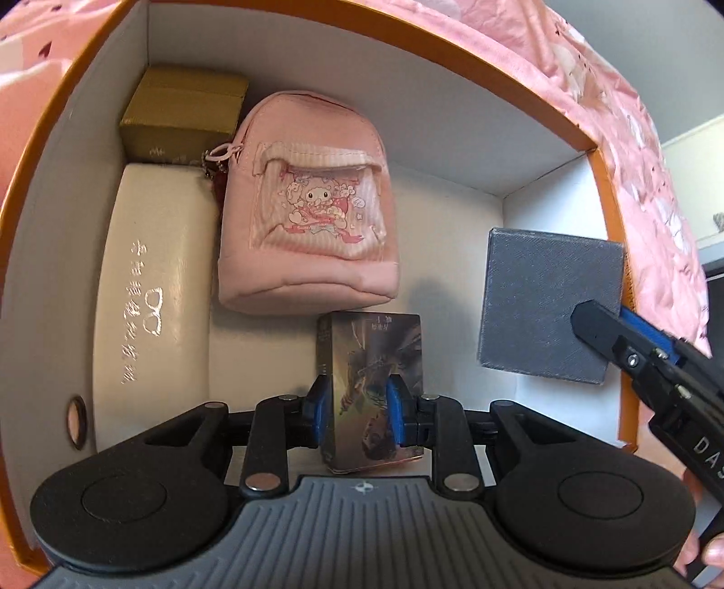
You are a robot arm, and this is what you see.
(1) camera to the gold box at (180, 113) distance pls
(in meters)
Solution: 0.117m
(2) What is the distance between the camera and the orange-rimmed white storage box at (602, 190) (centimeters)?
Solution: 17.6cm
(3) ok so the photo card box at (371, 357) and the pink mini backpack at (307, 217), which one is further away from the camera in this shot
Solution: The photo card box
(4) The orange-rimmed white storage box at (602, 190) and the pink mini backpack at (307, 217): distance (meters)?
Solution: 0.192m
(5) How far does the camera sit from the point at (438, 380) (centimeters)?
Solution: 21.9cm
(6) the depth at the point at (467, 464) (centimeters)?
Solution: 6.6cm
